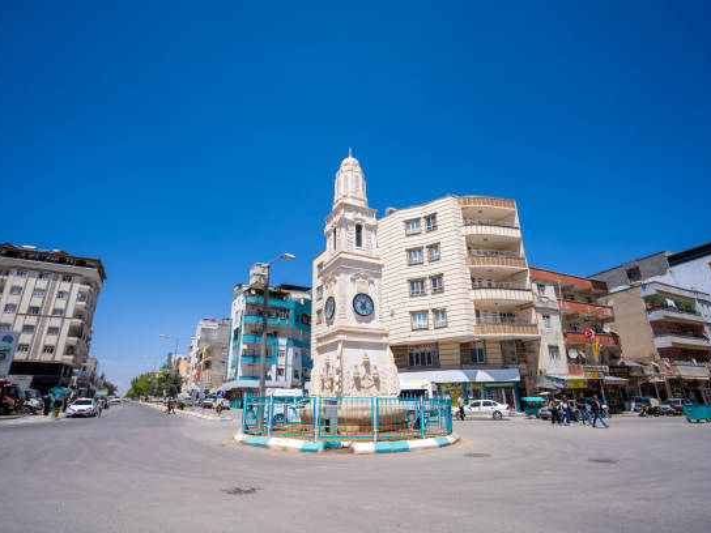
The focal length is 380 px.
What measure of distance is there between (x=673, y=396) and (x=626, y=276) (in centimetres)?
1644

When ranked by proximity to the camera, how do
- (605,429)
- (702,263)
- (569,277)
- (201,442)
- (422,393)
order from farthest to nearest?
1. (702,263)
2. (569,277)
3. (422,393)
4. (605,429)
5. (201,442)

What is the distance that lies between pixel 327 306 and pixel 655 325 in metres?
43.9

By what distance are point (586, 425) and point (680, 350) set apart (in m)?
30.6

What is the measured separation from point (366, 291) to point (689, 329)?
50214 mm

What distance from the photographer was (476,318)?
35.0m

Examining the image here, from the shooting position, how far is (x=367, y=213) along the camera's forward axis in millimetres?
18949

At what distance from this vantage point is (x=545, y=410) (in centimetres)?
2874

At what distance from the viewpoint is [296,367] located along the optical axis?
5706cm

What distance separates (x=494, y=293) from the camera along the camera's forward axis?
34904mm

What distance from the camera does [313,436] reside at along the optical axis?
12.8m

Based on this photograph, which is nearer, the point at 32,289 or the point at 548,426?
the point at 548,426

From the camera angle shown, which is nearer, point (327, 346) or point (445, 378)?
point (327, 346)

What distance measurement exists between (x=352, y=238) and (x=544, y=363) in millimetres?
26122

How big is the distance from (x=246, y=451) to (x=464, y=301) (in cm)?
2633

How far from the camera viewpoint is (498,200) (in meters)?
39.5

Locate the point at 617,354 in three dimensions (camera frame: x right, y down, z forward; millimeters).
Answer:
(29387, 9903, 42545)

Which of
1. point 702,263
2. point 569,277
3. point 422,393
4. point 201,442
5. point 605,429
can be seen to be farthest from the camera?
point 702,263

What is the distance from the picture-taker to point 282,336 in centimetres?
5747

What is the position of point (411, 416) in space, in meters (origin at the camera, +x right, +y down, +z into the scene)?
(2.01, 5.44, 13.67)

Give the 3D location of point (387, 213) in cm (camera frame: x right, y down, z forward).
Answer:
(374, -619, 4400)

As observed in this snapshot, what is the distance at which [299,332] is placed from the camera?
59.9 metres

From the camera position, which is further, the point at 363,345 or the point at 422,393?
the point at 422,393
